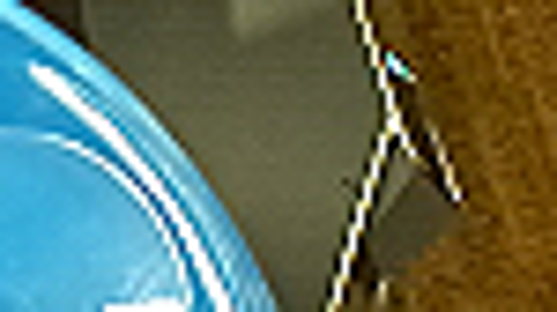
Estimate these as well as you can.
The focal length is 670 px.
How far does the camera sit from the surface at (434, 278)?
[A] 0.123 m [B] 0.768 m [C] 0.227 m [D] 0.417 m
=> B
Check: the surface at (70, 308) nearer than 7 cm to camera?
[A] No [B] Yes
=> A
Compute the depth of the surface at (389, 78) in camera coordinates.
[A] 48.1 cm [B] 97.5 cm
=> A
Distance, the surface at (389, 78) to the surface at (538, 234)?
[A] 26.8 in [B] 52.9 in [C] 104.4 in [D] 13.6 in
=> D
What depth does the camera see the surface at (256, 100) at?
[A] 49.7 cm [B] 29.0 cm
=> A
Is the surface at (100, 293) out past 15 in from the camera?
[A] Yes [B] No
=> B
